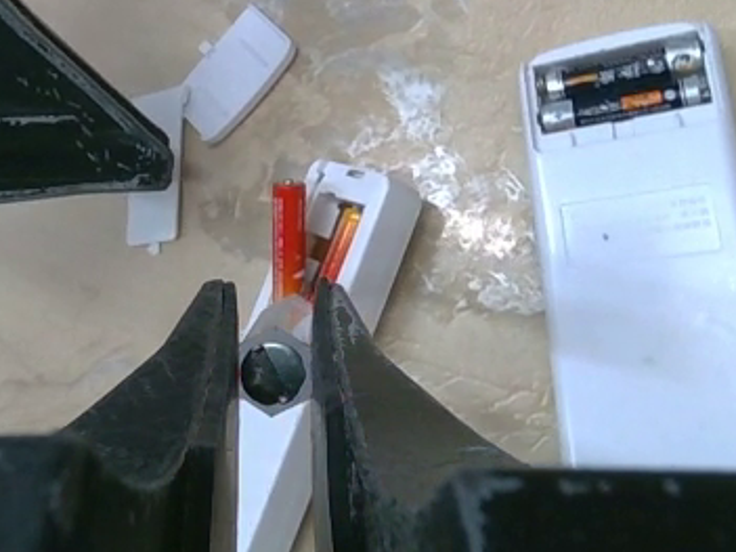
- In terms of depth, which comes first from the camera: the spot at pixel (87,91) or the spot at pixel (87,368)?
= spot at pixel (87,91)
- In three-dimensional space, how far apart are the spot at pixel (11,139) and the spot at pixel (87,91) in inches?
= 1.0
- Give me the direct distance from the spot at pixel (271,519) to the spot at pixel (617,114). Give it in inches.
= 6.0
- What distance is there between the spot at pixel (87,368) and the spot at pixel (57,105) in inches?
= 4.6
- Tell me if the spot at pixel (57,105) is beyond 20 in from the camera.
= No
